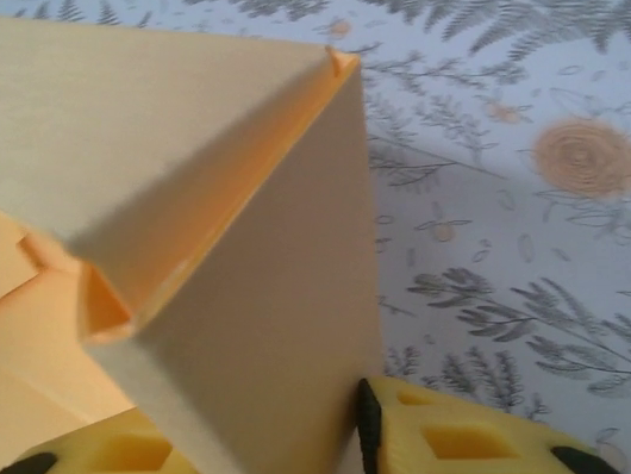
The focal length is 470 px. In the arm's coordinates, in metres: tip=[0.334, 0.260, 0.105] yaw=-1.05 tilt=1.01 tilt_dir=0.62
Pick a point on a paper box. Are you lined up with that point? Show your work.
Paper box: pixel (144, 198)
Spot straight below the gripper: (301, 399)
Error right in the picture ≈ -0.008 m
Error up in the picture ≈ 0.008 m
Picture right, in the arm's axes = (cos(yaw), sin(yaw)) = (cos(-1.05), sin(-1.05)) = (0.498, -0.867)
Picture up, in the arm's axes = (-sin(yaw), cos(yaw)) = (0.867, 0.498)
Move = error right * picture right + error up * picture up = -0.008 * (0.498, -0.867) + 0.008 * (0.867, 0.498) = (0.003, 0.011) m
Target = tip + move = (0.334, 0.260) + (0.003, 0.011) = (0.337, 0.271) m
Distance to move = sqrt(0.003^2 + 0.011^2) = 0.011 m
Lined up (within 0.02 m)? 0.011 < 0.02, so yes
